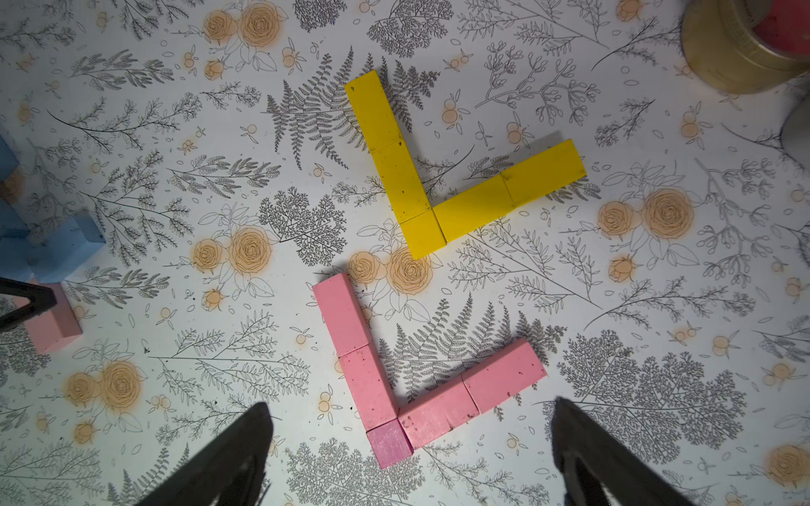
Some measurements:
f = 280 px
Relative to where the gripper currently aims, the small magenta cube at [389, 441] lies 1.7 cm to the left and 14.5 cm down.
To line up with the light pink block at [338, 304], the gripper must shift left.
Along the gripper's pointing direction, the pink brick at [443, 408] lies ahead of the fingertips by 9.3 cm.
The approach-axis offset between the TCP and the light pink block at [338, 304] is 13.4 cm.
The gap from the gripper tips to the short blue block at [74, 241] is around 35.5 cm.
Seen from the wrist camera, the pink brick at [443, 408] is offset from the fingertips by 2.6 cm to the right.
